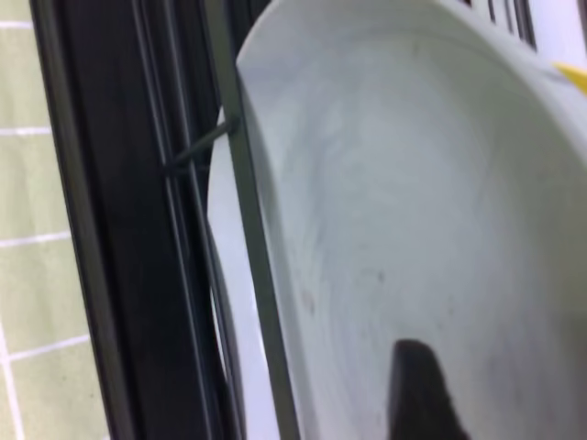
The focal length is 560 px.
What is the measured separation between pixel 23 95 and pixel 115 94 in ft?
0.121

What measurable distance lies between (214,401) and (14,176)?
0.431ft

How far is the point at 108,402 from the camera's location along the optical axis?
239 millimetres

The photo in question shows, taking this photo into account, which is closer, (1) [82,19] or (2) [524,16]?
(1) [82,19]

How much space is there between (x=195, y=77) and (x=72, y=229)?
92 mm

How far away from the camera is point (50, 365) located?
23.1cm

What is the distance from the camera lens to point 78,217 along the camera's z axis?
238 mm

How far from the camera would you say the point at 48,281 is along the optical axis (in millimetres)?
234

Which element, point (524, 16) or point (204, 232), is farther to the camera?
point (524, 16)

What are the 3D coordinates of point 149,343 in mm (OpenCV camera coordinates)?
(-59, 47, 247)

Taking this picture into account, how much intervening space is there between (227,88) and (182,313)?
124mm

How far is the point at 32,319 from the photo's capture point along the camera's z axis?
0.752ft

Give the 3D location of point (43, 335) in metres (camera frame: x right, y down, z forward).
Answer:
(-0.098, 0.041, 0.231)

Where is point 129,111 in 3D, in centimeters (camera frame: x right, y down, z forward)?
(-6.9, -5.6, 25.1)

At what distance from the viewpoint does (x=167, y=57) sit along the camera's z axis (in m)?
0.261

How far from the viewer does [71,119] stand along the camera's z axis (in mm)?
239

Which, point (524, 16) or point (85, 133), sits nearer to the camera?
point (85, 133)

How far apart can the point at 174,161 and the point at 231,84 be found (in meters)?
0.100

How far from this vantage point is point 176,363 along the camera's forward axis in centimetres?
25.3

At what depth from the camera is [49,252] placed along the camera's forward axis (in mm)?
235

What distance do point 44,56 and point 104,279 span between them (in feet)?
0.319
